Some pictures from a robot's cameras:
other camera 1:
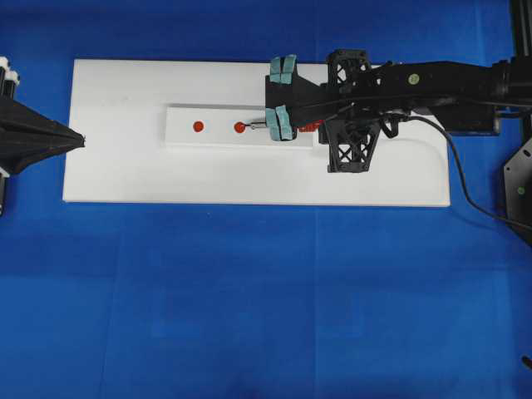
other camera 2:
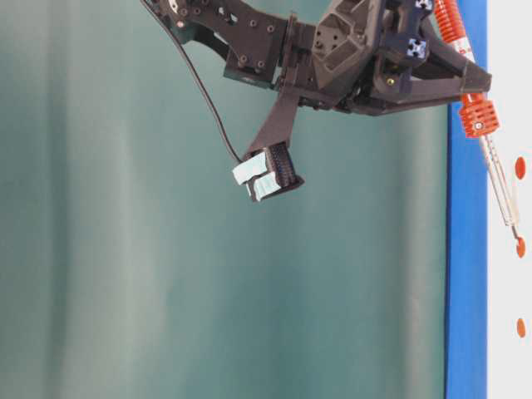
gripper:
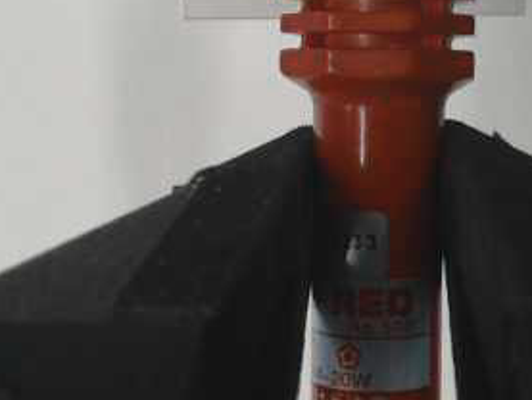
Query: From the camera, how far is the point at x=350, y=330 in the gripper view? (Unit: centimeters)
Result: About 15.2 cm
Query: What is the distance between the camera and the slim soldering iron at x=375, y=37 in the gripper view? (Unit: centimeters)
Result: About 14.6 cm
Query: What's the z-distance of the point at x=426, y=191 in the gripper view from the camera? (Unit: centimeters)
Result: About 15.2 cm
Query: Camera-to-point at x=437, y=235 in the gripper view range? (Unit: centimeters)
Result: About 15.3 cm
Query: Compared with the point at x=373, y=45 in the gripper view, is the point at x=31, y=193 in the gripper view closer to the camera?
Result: No
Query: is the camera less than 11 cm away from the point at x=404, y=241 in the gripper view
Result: No
